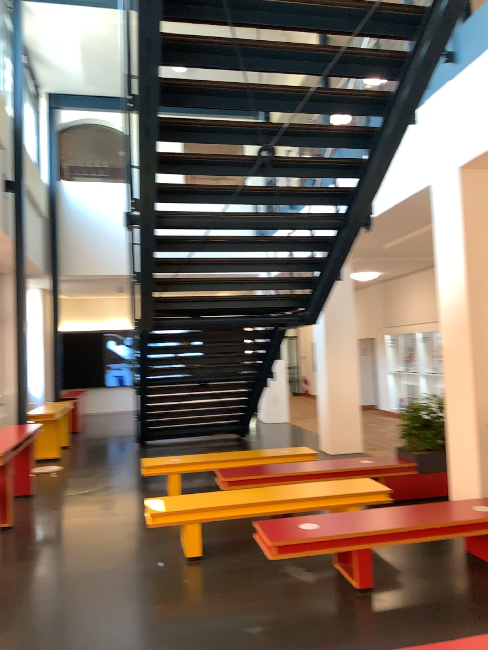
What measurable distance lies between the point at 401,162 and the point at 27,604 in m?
4.65

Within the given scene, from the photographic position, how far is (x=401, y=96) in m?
4.31

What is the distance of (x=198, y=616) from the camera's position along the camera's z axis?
3623 millimetres

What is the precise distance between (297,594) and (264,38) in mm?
4029

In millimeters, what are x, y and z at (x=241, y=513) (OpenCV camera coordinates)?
(-13, 1719, 4770)

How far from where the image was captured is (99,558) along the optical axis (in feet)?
15.2

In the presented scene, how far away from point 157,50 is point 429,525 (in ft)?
13.1

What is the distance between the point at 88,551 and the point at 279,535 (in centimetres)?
188

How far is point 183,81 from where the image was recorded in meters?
4.09

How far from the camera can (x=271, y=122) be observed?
4.50m

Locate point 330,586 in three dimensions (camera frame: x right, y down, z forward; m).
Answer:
(0.65, 2.00, 4.02)

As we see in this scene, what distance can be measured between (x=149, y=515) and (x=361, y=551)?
1.85m

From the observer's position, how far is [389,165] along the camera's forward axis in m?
4.80

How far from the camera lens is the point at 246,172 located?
491cm

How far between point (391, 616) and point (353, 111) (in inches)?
150

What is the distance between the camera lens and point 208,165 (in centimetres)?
479

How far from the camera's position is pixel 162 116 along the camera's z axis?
4.32 m

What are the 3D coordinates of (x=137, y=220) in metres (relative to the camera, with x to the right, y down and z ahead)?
(-0.96, -0.89, 4.94)
